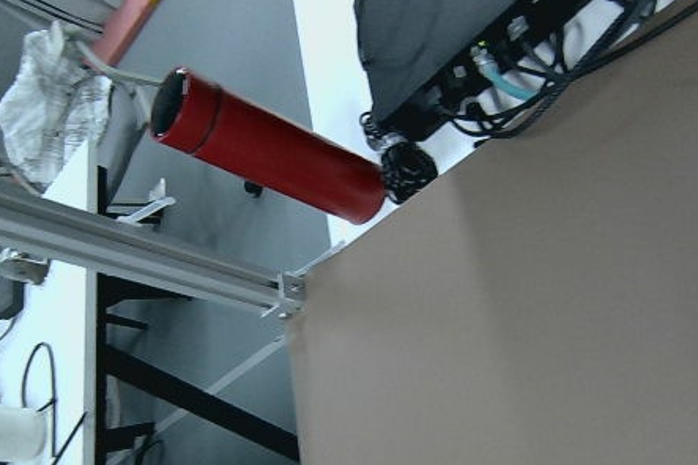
true length of the red cylinder = 23.5 cm
depth at the red cylinder = 62.7 cm
the red cylinder grip opening = 6.1 cm
